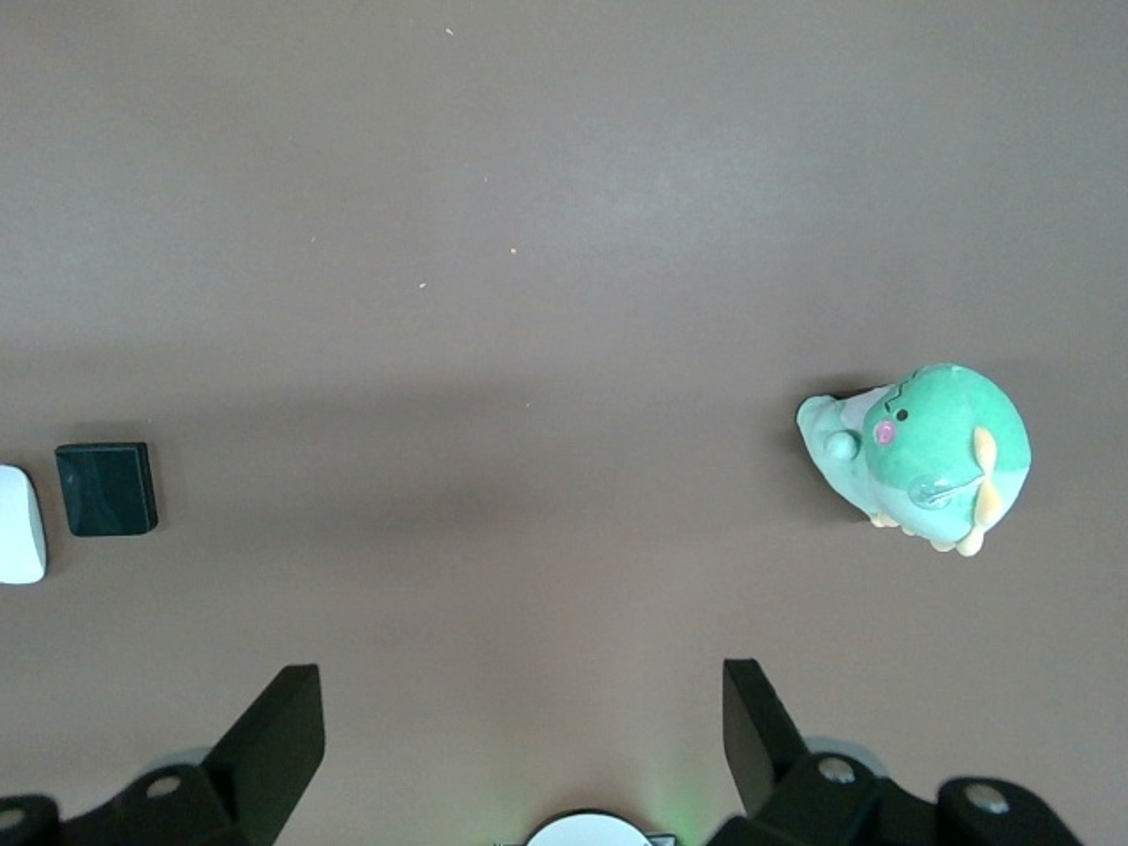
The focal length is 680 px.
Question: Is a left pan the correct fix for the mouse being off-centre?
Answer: yes

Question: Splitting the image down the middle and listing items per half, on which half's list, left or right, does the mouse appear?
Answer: left

